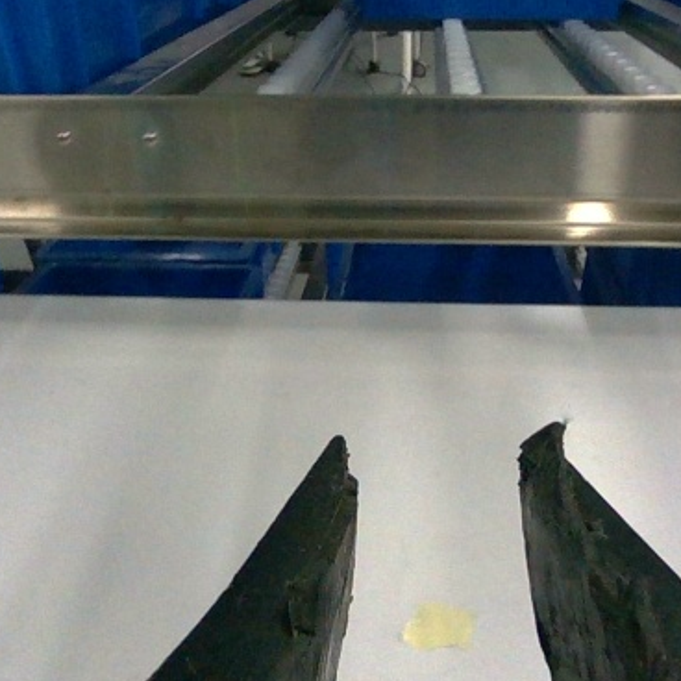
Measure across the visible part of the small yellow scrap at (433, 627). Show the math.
True size ≈ 3.3 cm
Edges: (406, 627), (474, 627)
Size in the image = 474 - 406 = 68 px
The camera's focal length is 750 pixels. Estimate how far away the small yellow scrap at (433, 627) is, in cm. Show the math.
Depth = focal length * true size / size in the image = 750 * 3.3 / 68 = 36.4 cm
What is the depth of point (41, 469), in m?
0.452
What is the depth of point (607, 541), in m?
0.079
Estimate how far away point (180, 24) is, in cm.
70.3
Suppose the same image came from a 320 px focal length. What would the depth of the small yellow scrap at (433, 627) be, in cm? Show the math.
Depth = focal length * true size / size in the image = 320 * 3.3 / 68 = 15.5 cm
